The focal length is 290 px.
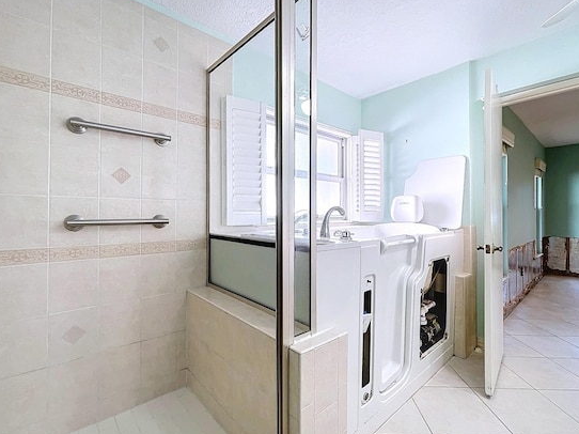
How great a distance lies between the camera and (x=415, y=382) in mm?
1743

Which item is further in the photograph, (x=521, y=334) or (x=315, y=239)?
(x=521, y=334)

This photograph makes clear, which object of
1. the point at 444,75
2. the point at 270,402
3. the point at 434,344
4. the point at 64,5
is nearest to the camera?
the point at 270,402

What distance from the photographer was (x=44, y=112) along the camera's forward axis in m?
1.39

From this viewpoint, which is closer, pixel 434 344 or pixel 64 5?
pixel 64 5

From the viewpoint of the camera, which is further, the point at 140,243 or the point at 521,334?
the point at 521,334

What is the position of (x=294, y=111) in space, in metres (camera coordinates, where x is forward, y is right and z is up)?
(1.13, 0.02, 0.42)

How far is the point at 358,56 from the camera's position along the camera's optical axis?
2.21 m

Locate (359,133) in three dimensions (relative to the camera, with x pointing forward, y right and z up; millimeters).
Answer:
(2795, 699, 835)

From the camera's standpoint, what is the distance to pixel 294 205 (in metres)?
1.13

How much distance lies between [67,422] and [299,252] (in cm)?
147

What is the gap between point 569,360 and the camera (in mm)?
2054

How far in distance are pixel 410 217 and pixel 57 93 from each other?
2.49m

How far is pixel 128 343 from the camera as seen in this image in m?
1.66

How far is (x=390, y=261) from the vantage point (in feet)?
5.00

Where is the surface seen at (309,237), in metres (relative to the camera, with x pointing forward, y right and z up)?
(1.16, 0.08, -0.08)

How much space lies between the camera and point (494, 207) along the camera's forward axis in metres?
1.76

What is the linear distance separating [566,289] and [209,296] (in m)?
5.18

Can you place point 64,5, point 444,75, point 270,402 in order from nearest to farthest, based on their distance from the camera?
point 270,402, point 64,5, point 444,75

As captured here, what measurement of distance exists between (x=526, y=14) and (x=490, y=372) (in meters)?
2.20

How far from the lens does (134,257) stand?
1.66 meters

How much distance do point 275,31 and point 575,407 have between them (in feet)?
8.13

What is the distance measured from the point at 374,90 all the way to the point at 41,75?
260 centimetres
